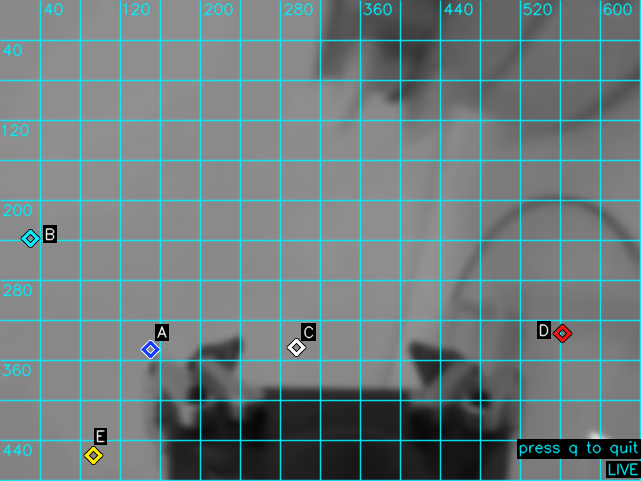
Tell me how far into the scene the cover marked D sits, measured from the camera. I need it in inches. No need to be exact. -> ~13 inches
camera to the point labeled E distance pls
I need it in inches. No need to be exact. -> ~25 inches
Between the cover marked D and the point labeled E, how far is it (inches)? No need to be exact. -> ~27 inches
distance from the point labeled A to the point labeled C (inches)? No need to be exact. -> ~9 inches
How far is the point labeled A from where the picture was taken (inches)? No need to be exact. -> ~25 inches
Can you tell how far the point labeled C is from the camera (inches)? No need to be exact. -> ~26 inches
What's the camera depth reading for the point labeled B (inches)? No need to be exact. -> ~25 inches
